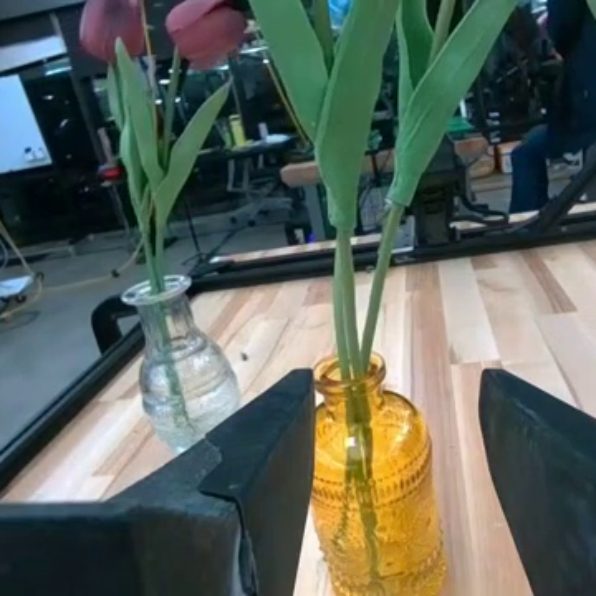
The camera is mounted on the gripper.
- remaining TCP advance to the yellow vase?
[1] 13.3 centimetres
[2] 9.4 centimetres
- 2
- Looking down the gripper's axis, how far ahead of the tips is the leaf @ <351, 91>?
[1] 1.3 centimetres
[2] 6.0 centimetres
[3] 2.8 centimetres
[4] 0.6 centimetres
- 2
- sideways + vertical offset from gripper axis to the leaf @ <351, 91>
[1] left 0.9 centimetres, then down 6.0 centimetres
[2] left 0.9 centimetres, then up 6.0 centimetres
- 2
